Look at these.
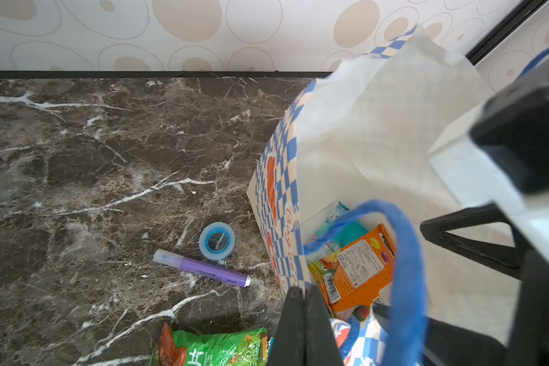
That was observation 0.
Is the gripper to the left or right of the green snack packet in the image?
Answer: right
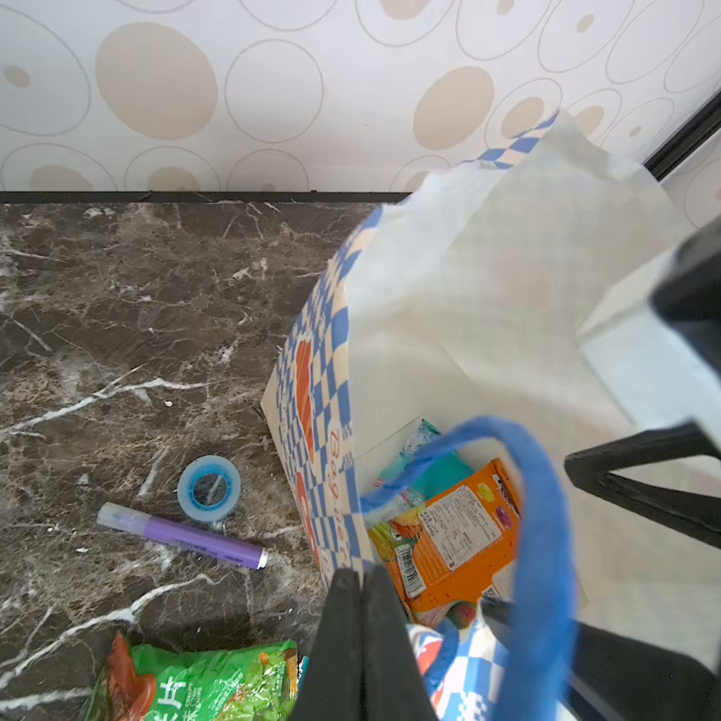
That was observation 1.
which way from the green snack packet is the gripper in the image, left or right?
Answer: right
